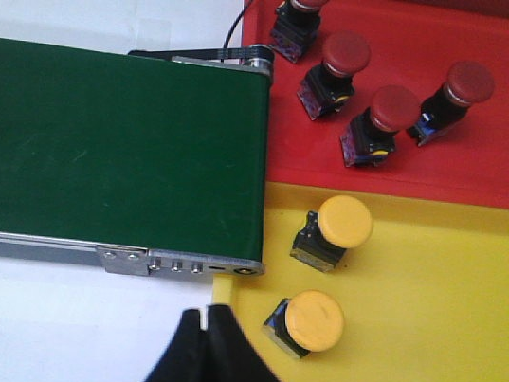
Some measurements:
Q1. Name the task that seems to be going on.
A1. Sorting round-topped pieces by color

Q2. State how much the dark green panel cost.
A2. Can't tell from the photo

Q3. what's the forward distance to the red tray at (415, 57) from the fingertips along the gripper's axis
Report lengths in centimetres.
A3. 39.6

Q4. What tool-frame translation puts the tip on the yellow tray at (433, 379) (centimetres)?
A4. 17.2 right, 17.3 down and 19.8 forward

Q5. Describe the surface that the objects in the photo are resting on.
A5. A white surface with colored areas

